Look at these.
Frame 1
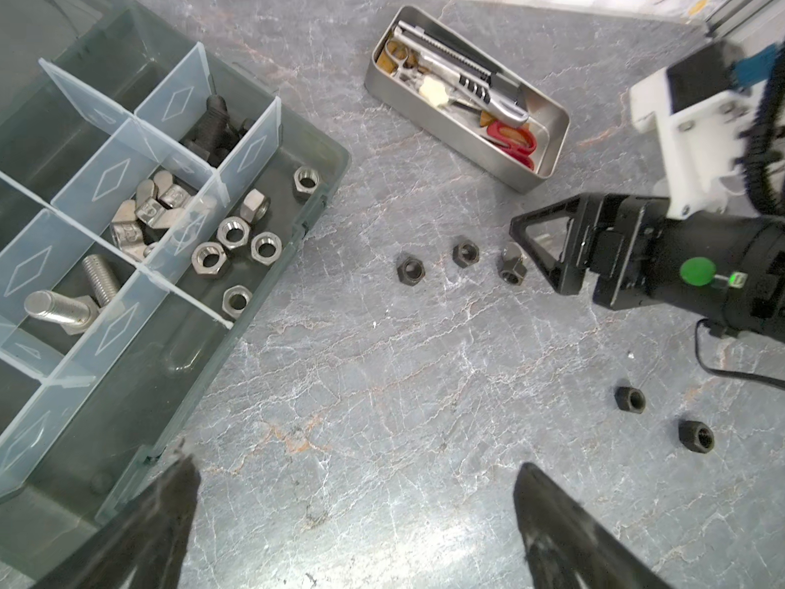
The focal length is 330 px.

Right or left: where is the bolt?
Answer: Left
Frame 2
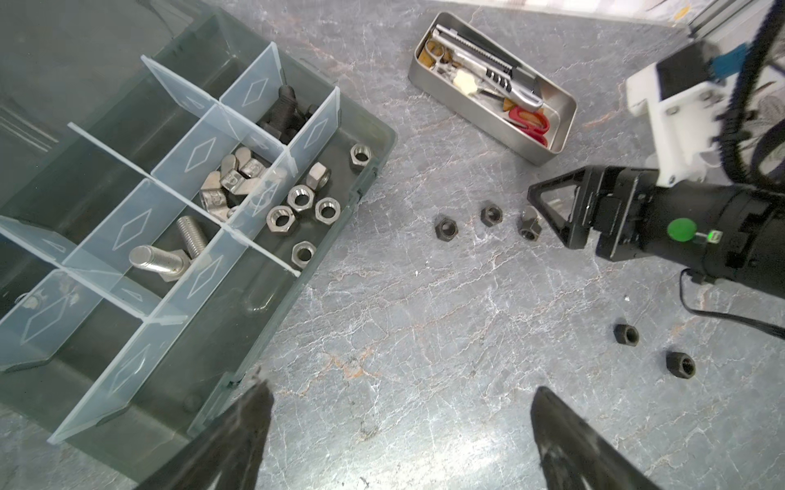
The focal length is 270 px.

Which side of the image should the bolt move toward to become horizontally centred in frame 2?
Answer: Right
